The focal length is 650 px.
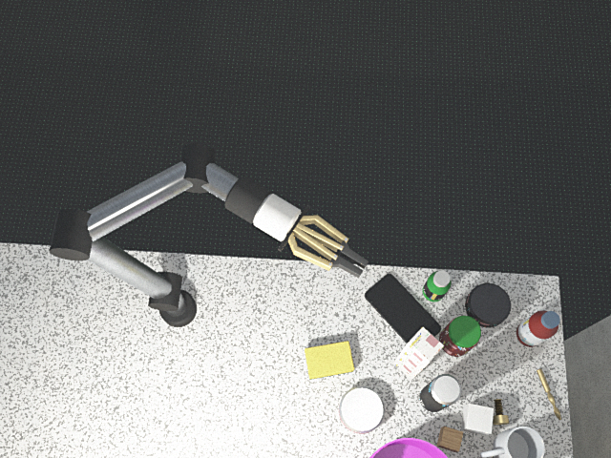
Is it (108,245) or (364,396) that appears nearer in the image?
(108,245)

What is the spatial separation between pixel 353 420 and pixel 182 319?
0.38 meters

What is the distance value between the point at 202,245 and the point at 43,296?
89.5cm

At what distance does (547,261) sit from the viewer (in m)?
2.18

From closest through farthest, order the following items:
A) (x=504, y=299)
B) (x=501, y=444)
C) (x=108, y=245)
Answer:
(x=108, y=245), (x=501, y=444), (x=504, y=299)

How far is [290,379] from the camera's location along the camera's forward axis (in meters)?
1.27

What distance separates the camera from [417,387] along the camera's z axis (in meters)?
1.26

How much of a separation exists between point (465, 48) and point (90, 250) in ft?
6.40

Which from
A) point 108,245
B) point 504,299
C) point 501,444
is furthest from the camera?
point 504,299

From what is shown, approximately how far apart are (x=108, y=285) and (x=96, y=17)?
1.59 metres

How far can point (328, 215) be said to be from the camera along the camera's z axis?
224.2 centimetres

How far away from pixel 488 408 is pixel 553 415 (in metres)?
0.14

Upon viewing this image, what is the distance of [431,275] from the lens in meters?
1.27

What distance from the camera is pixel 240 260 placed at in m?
1.36

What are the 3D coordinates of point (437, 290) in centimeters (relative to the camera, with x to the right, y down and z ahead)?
(25.6, 11.9, 126.1)

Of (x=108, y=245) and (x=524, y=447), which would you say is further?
(x=524, y=447)

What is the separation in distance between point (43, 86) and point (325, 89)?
1.05 meters

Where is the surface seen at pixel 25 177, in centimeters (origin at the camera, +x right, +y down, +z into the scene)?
(-98.7, -18.0, 229.7)

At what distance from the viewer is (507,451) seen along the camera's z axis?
44.85 inches

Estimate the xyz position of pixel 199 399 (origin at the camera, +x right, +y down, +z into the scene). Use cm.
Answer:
(-20.5, 32.8, 125.6)

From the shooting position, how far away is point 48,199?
2.27 meters

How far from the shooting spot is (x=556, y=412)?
1.24m
